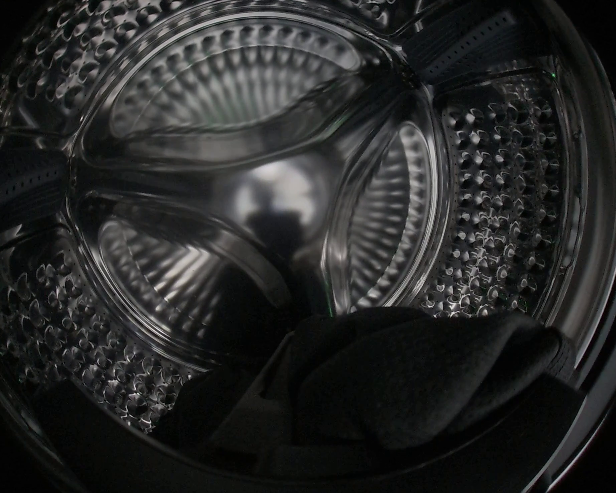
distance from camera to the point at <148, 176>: 11.4 cm
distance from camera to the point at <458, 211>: 20.9 cm
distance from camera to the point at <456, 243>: 21.5 cm
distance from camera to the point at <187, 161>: 12.2 cm
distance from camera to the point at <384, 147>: 17.0 cm
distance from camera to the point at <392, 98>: 15.6 cm
